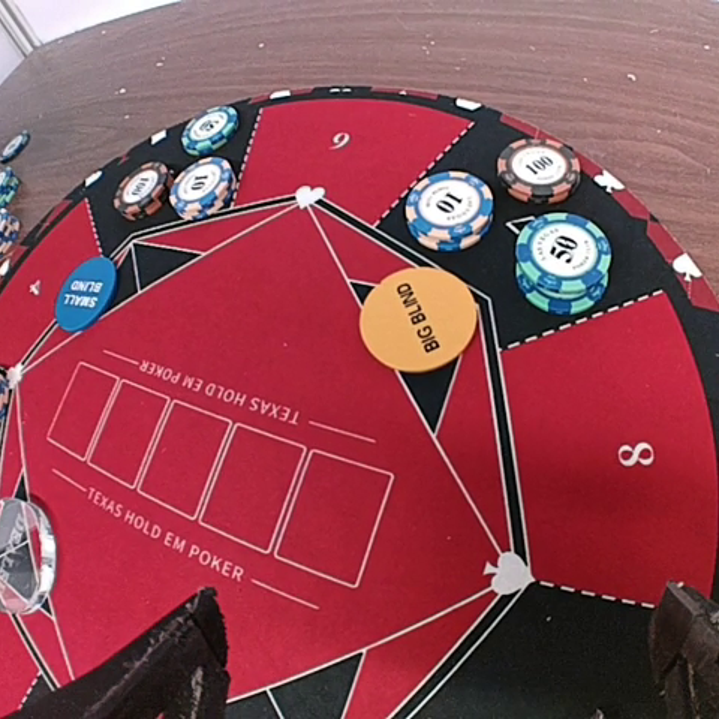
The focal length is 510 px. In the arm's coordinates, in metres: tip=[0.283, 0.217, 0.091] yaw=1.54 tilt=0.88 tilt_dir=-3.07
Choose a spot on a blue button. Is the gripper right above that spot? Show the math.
Blue button: pixel (87, 292)
Where the gripper would land: (471, 610)
Error right in the image ≈ -0.209 m
Error up in the image ≈ 0.149 m
Image right, in the arm's axes = (cos(yaw), sin(yaw)) = (cos(1.54), sin(1.54)) = (0.031, 1.000)
Image up, in the arm's axes = (-sin(yaw), cos(yaw)) = (-1.000, 0.031)
Move = error right * image right + error up * image up = -0.209 * (0.031, 1.000) + 0.149 * (-1.000, 0.031) = (-0.155, -0.204) m
Target = tip + move = (0.283, 0.217) + (-0.155, -0.204) = (0.128, 0.013) m
Length of the move = sqrt((-0.155)^2 + (-0.204)^2) = 0.256 m
Lined up (within 0.02 m)? 0.256 >= 0.02, so no
